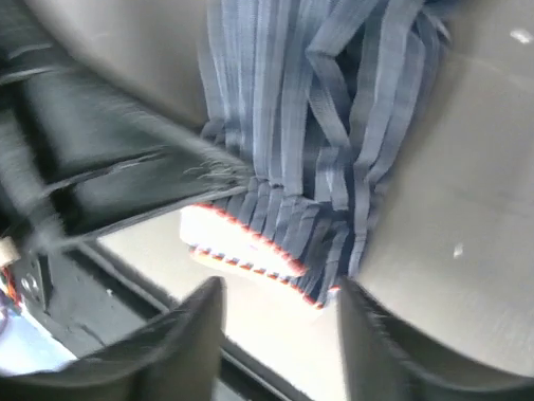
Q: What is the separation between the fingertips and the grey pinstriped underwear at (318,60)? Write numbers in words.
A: Eight centimetres
